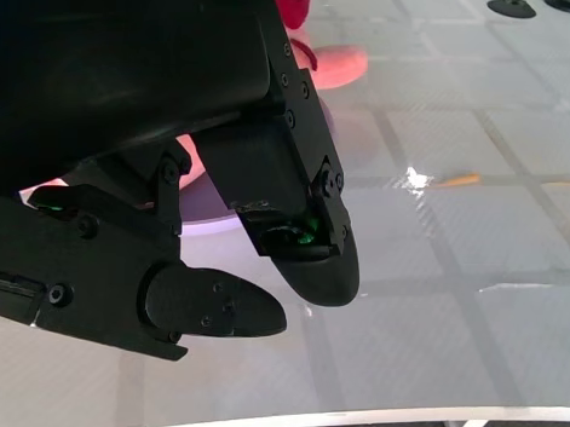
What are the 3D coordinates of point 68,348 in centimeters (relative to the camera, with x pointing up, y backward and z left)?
(-6.5, -22.4, 10.3)

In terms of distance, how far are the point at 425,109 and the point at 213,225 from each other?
0.753 feet

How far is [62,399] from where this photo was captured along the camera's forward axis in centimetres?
20.7

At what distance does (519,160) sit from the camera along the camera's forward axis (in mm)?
369

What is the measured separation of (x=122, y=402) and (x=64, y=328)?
0.138m

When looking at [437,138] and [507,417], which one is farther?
[437,138]

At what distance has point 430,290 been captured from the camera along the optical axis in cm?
26.9

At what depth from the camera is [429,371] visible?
0.763 feet

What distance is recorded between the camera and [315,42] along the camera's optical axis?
0.489m

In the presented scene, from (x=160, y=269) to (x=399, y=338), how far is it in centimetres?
17.2

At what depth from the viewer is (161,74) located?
0.072m

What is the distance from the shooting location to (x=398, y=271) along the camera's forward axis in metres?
0.278

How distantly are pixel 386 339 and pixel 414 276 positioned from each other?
48 millimetres

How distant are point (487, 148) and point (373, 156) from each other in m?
0.096

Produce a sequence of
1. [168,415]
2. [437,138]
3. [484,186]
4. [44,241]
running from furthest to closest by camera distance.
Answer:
[437,138], [484,186], [168,415], [44,241]

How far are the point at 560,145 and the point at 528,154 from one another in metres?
0.037

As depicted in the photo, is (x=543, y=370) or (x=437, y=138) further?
(x=437, y=138)

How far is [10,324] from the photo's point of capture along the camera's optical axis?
9.06 inches

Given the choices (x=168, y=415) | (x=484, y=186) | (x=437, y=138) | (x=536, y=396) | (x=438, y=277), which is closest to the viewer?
(x=168, y=415)

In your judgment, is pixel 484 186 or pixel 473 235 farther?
pixel 484 186

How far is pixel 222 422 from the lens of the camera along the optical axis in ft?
0.679

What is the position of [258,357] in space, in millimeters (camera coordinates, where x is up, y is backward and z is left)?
(-70, -230, 13)

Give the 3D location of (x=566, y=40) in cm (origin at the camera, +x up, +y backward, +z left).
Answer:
(19.6, -54.9, -32.0)
